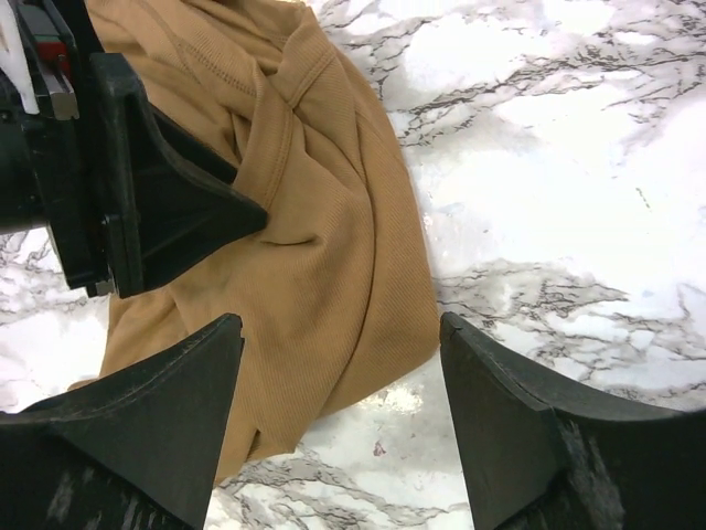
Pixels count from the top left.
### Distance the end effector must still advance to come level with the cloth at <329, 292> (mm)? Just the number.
53

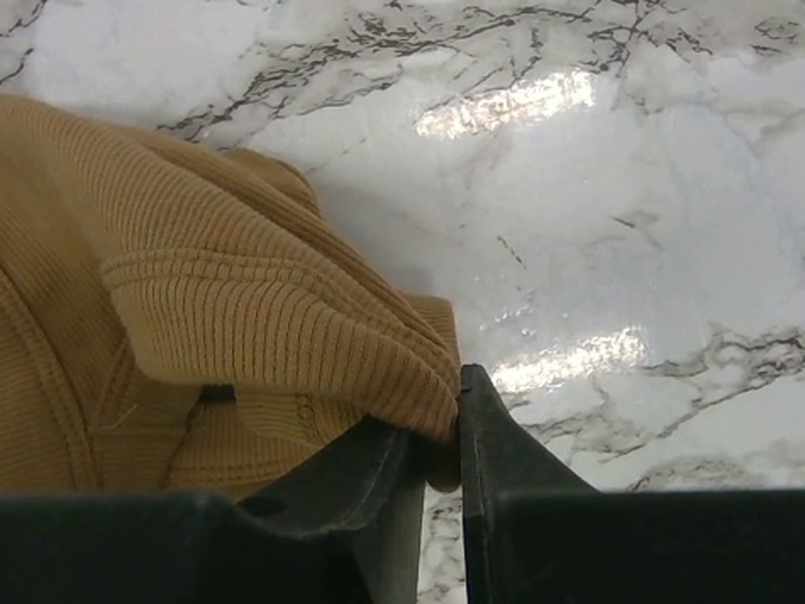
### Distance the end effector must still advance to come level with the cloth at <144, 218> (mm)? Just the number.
25

